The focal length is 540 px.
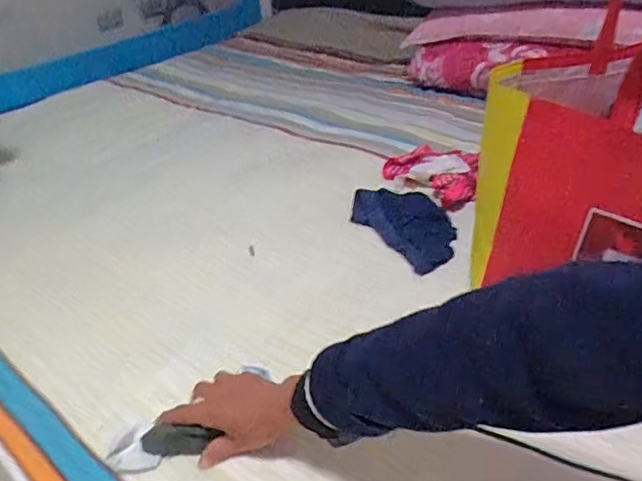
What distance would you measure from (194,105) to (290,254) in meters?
0.660

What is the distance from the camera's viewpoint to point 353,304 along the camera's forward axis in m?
0.721

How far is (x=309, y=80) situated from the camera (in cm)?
139.0

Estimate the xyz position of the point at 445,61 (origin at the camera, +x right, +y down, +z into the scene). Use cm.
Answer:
(27.5, -39.6, 120.2)

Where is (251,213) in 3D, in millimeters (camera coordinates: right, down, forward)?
(-115, -44, 903)

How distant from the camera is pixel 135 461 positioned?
543 mm

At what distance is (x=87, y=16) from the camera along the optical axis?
1.436m

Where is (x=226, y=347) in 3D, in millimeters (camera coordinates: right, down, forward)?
(-116, 130, 665)

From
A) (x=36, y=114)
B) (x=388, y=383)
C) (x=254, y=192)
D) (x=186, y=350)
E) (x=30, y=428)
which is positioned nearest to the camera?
(x=388, y=383)

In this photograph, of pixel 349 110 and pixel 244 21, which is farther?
pixel 244 21

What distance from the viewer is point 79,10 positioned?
142.4 centimetres

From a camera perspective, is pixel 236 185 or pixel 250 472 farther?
pixel 236 185

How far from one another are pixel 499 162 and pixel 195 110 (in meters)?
0.888

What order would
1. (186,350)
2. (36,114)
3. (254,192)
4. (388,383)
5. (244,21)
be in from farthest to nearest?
(244,21) → (36,114) → (254,192) → (186,350) → (388,383)

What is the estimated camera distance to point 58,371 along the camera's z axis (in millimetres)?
649

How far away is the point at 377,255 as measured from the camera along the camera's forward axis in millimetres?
790

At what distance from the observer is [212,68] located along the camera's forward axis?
1.498 m

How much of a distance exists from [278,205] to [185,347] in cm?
32.8

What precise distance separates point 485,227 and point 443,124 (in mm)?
524

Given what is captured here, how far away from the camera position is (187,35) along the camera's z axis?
1.585 m

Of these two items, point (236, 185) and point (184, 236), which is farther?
point (236, 185)

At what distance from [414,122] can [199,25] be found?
82.1 cm

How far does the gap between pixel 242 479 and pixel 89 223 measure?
575 millimetres
